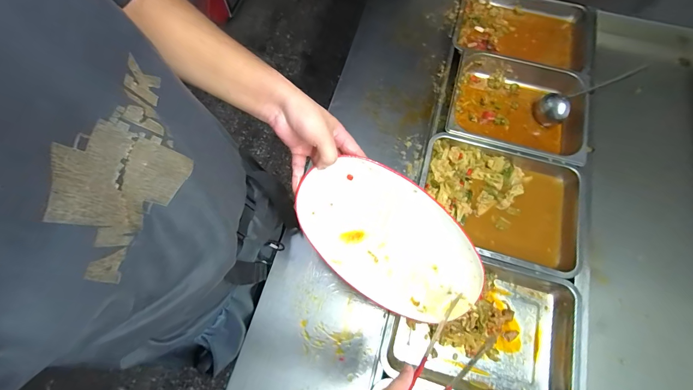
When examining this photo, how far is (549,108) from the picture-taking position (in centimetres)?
76.5

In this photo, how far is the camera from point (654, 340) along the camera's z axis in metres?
0.617

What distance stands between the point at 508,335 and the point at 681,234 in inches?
18.63

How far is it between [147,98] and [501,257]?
630mm

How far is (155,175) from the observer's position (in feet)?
0.898

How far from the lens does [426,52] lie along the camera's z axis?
0.803 meters

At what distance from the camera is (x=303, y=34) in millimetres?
1771

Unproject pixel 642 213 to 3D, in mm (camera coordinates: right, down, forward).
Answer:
(687, 44, 723)

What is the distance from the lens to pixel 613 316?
63.3cm

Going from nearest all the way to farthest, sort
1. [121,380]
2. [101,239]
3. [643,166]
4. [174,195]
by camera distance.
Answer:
[101,239]
[174,195]
[643,166]
[121,380]

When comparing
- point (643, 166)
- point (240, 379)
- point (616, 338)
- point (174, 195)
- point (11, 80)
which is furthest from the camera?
point (643, 166)

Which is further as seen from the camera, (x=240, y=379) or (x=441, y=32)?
(x=441, y=32)

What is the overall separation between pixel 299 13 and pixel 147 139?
1.846 metres

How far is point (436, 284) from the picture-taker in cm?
52.1

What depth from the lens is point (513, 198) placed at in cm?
69.7

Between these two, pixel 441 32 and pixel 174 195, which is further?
pixel 441 32

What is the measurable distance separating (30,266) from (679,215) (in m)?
1.083

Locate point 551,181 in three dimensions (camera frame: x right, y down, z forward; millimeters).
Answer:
(466, -32, 707)

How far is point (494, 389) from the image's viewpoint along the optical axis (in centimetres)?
58.0

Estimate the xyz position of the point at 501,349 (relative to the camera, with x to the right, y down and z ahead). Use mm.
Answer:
(303, 301, 609)

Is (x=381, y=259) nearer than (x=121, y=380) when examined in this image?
Yes

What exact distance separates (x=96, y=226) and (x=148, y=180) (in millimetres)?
62

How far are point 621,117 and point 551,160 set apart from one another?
26.9 centimetres
